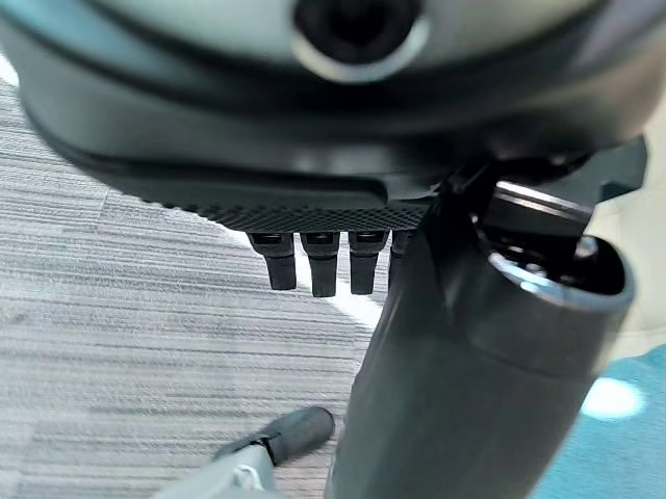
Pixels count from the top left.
From the camera's point of view, which is nearer: the point at <355, 337> or the point at <588, 364>?
Options: the point at <588, 364> | the point at <355, 337>
the point at <588, 364>
Give me the depth of the point at <188, 387>.
Options: 192.8 centimetres | 101.7 centimetres | 53.6 centimetres
53.6 centimetres
If I'm looking through this camera, how far away is the point at <185, 351>?
Options: 85.5 centimetres | 54.6 centimetres
54.6 centimetres
Depth check: which is nearer the camera, the point at <92, 477> or the point at <302, 231>?
Options: the point at <92, 477> | the point at <302, 231>
the point at <302, 231>
I want to know how far the point at <185, 351> is from the point at <355, 337>.
Options: 62.9 centimetres | 29.9 centimetres
29.9 centimetres
How far does the camera sit from the point at <252, 440>?
Options: 76.1 centimetres | 156.2 centimetres | 109.0 centimetres | 53.1 centimetres
53.1 centimetres
How distant is the point at <92, 477> from the point at <252, 440>?
Options: 35.4 centimetres | 24.7 centimetres | 17.3 centimetres
24.7 centimetres
